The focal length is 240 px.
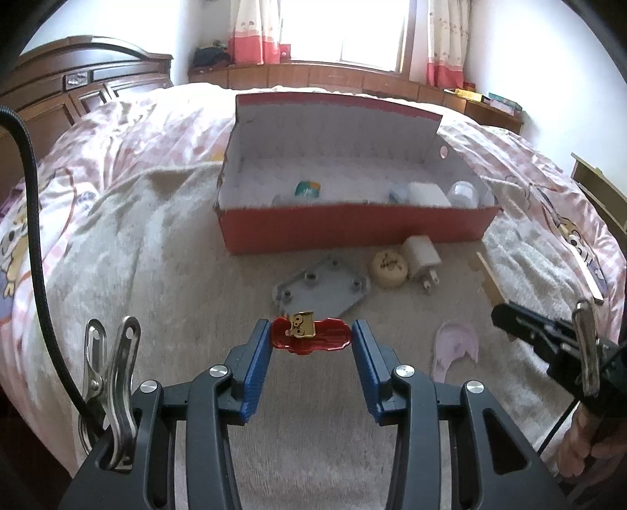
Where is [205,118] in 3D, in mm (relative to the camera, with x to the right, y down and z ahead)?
(-219, -294, 389)

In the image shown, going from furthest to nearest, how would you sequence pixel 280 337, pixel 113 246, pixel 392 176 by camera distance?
pixel 392 176
pixel 113 246
pixel 280 337

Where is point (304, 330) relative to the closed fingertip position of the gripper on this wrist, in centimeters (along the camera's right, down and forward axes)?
(-0.4, -0.3, -1.8)

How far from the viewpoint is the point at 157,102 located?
1.711ft

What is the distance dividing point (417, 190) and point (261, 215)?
15.3 centimetres

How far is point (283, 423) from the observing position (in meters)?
0.120

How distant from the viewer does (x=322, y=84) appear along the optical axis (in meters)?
1.827

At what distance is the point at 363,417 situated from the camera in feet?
0.408

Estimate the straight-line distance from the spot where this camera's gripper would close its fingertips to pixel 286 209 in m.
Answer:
0.080

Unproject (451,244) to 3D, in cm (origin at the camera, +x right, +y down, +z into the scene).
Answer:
(14.5, -2.0, 22.4)

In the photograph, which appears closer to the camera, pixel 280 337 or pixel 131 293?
pixel 280 337

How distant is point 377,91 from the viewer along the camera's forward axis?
74.37 inches

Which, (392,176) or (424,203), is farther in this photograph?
(392,176)

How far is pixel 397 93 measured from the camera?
74.42 inches

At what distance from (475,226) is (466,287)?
0.230ft

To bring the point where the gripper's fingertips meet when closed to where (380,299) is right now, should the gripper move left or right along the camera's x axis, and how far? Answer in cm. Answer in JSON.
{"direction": "right", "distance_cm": 5.1}

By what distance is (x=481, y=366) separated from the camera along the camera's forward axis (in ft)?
0.476

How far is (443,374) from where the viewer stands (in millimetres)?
141

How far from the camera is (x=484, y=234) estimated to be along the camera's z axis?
243 mm

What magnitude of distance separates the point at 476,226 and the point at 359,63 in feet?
9.499

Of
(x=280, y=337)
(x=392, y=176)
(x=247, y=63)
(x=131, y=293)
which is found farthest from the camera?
(x=247, y=63)

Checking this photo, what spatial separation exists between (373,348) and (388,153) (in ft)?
0.996

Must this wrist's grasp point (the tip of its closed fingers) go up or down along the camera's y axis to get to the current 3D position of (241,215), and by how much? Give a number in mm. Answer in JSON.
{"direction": "up", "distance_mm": 68}

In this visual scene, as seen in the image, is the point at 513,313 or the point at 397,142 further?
the point at 397,142

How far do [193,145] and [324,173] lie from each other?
0.245m

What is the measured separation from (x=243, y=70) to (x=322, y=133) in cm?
223.1

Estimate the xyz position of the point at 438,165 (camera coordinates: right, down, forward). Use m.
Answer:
(0.182, -0.143, 0.298)
